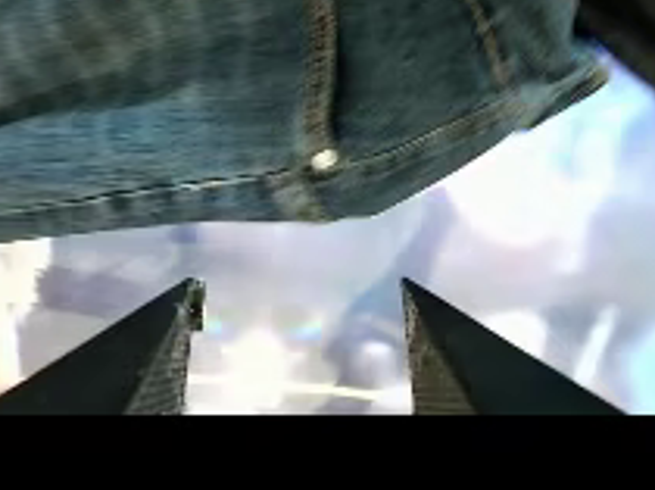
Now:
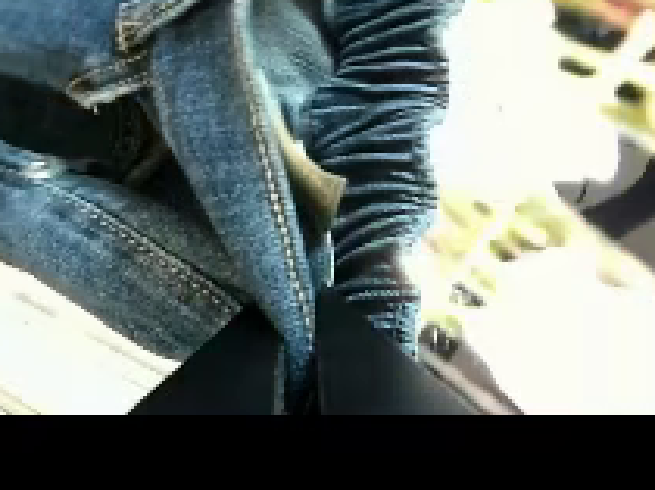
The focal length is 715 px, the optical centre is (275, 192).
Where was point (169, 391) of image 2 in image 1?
on the gripper
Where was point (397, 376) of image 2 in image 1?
on the gripper
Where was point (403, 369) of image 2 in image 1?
on the gripper
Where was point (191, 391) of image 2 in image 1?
on the gripper
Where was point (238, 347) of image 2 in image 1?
on the gripper
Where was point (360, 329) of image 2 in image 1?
on the gripper
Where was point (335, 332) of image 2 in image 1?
on the gripper
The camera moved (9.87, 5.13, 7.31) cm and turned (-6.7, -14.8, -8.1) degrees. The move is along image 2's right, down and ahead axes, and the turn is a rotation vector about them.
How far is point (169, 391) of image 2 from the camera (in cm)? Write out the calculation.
In image 1: it moves with the camera, so can't triangulate
Depth ≈ 10.8 cm
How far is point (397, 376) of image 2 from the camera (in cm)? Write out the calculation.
In image 1: it moves with the camera, so can't triangulate
Depth ≈ 11.4 cm
